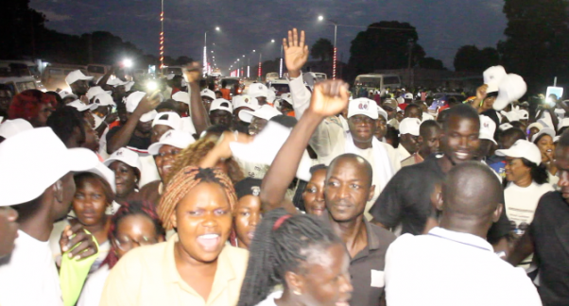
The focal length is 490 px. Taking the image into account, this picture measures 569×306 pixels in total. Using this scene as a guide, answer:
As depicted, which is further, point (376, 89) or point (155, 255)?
point (376, 89)

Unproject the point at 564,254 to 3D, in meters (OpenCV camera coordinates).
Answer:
(1.77, 0.64, 3.09)

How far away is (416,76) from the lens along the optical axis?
54.8 metres

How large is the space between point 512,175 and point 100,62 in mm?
81426

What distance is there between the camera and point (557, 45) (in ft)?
104

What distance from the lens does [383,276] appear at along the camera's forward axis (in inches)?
116

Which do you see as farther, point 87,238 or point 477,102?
point 477,102

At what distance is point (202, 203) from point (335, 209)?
3.35 ft

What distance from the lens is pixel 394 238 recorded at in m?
3.14

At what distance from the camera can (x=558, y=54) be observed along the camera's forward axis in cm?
3128

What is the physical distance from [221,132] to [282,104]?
25.9ft

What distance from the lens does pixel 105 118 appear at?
26.9 feet

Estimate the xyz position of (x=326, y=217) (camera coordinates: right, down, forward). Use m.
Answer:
(0.28, 0.43, 3.24)

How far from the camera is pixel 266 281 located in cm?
219

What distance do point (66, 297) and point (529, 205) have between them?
13.0 feet

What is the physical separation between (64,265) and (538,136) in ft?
19.4

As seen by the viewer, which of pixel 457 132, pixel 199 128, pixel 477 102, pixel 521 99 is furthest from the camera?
pixel 521 99

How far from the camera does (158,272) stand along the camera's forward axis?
7.57 feet

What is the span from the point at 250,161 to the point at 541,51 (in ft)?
112

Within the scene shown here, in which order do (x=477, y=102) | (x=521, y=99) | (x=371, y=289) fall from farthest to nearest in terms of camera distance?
(x=521, y=99) → (x=477, y=102) → (x=371, y=289)

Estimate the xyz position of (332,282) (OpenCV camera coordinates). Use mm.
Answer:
(198, 540, 2031)

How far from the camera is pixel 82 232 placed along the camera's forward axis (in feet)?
8.62

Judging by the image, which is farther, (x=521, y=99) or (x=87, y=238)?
(x=521, y=99)
